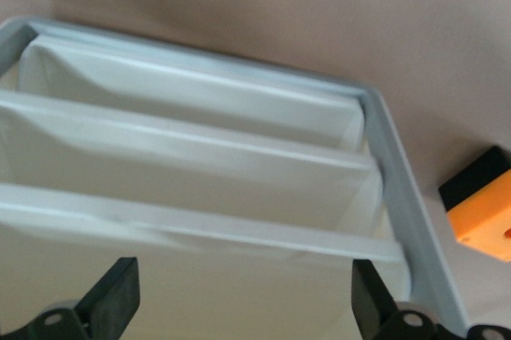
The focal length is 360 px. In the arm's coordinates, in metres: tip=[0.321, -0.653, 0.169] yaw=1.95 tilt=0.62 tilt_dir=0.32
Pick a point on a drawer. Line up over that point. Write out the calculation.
Drawer: pixel (154, 261)
Going straight down, the gripper lands at: (249, 232)
Gap right in the picture ~ -0.053 m
Gap up in the picture ~ -0.022 m
Picture right, in the arm's axes = (cos(yaw), sin(yaw)) = (cos(1.95), sin(1.95)) = (-0.370, 0.929)
Picture up, in the arm's axes = (-sin(yaw), cos(yaw)) = (-0.929, -0.370)
Move = gap right * picture right + gap up * picture up = -0.053 * (-0.370, 0.929) + (-0.022) * (-0.929, -0.370) = (0.040, -0.041) m
Target = tip + move = (0.321, -0.653) + (0.040, -0.041) = (0.361, -0.694) m
Length of the move = sqrt(0.040**2 + (-0.041)**2) = 0.057 m
Lined up to begin with (within 0.02 m)? 0.057 >= 0.02, so no
